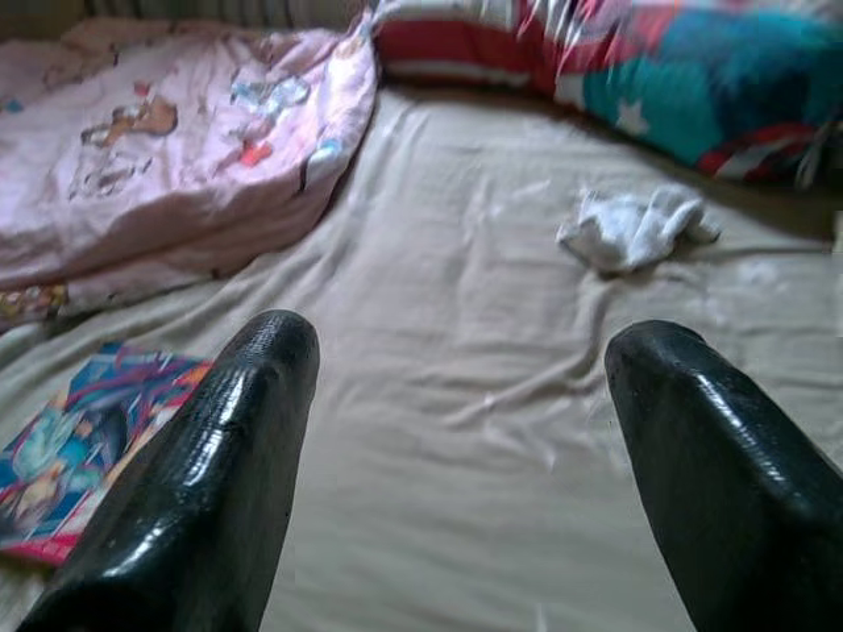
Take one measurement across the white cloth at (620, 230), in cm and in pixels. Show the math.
Physical size ≈ 20.2 cm
Endpoints: (557, 236), (716, 222)
Size in the image = √((716 - 557)² + (236 - 222)²) = 160 px
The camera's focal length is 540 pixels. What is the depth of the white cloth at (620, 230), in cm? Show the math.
Distance = focal length · physical size / size in the image = 540 · 20.2 / 160 = 68.2 cm
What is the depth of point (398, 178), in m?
0.81
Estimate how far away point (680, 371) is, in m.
0.08
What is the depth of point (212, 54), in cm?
122.5
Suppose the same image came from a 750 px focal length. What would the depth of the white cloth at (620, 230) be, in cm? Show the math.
Distance = focal length · physical size / size in the image = 750 · 20.2 / 160 = 94.7 cm
